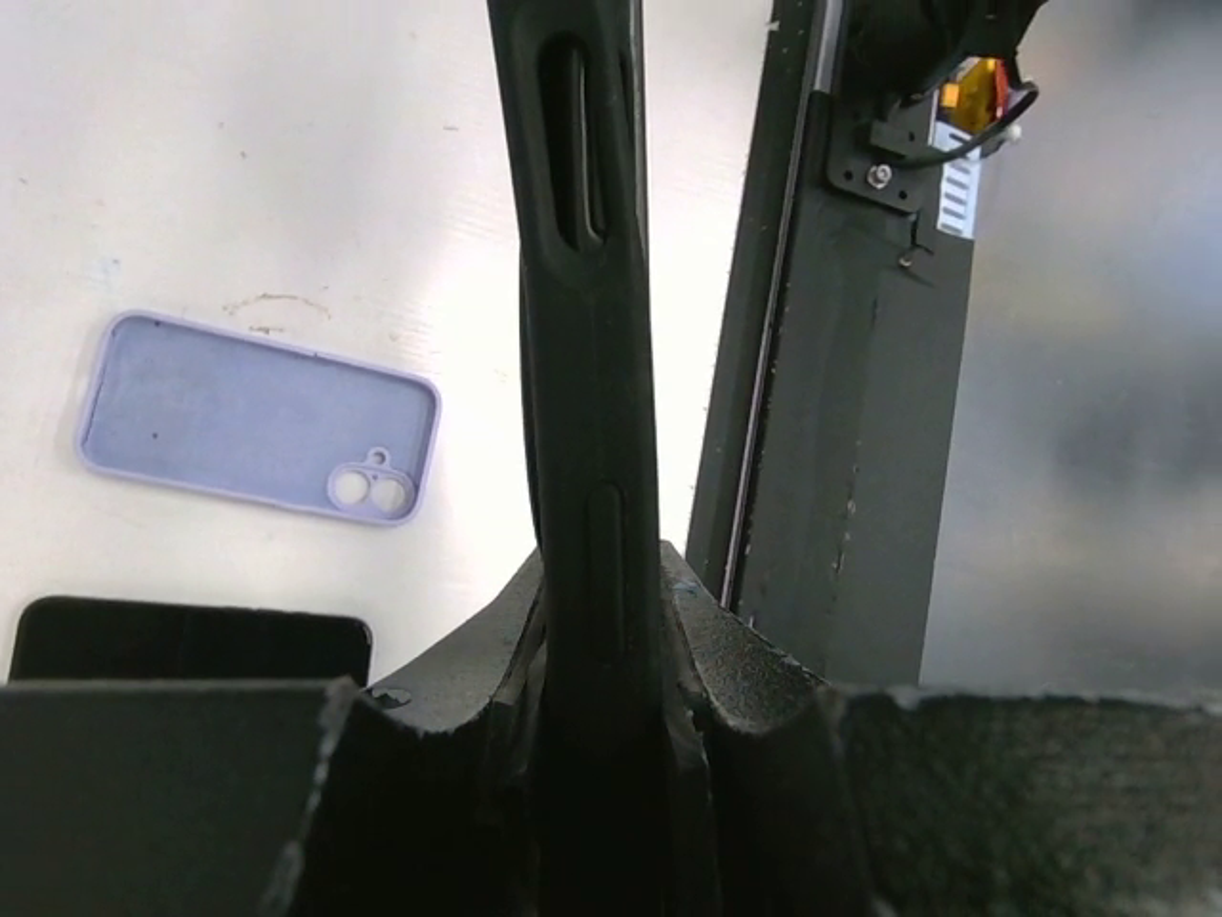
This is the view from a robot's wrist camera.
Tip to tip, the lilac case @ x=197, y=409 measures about 0.15 m.
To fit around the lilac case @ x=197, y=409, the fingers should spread 0.07 m.
